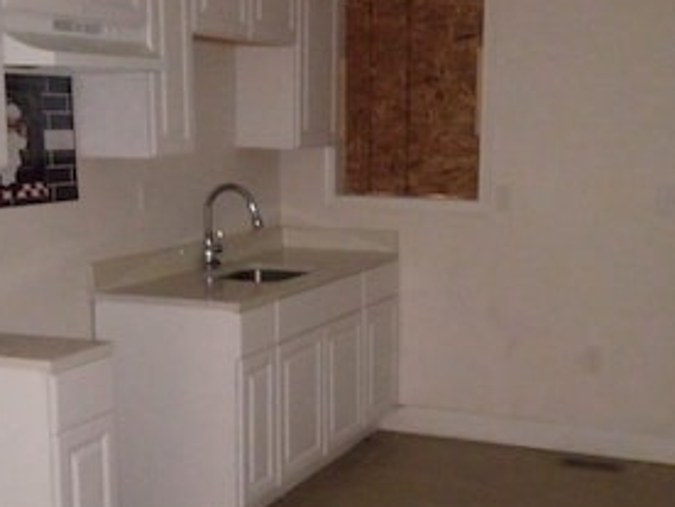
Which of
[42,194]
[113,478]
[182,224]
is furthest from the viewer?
[182,224]

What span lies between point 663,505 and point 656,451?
0.62 meters

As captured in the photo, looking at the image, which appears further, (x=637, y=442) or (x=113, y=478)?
(x=637, y=442)

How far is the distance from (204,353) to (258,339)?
0.21 meters

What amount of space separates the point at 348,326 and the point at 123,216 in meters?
1.15

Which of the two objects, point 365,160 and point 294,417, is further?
point 365,160

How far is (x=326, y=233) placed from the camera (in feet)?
18.7

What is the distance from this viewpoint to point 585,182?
5.20m

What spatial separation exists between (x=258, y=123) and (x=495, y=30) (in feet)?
3.87

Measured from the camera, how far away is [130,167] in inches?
178

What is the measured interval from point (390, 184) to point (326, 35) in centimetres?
79

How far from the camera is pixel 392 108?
560cm

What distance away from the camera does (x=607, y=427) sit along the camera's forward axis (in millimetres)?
5282

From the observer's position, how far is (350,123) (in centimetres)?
568

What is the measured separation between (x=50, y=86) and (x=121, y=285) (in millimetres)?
822

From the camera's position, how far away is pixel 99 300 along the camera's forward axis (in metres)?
4.29

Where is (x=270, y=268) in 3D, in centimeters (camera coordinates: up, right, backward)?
(-7, -30, -514)

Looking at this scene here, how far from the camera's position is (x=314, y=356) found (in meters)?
4.73

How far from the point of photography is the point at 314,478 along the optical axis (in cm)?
488

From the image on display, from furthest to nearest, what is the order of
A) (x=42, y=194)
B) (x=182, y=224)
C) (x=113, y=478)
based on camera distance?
(x=182, y=224)
(x=42, y=194)
(x=113, y=478)

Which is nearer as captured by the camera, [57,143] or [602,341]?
[57,143]

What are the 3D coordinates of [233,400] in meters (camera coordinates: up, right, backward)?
(-0.53, -0.38, -4.11)

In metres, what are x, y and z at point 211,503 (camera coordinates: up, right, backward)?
(-0.92, -0.47, -4.17)
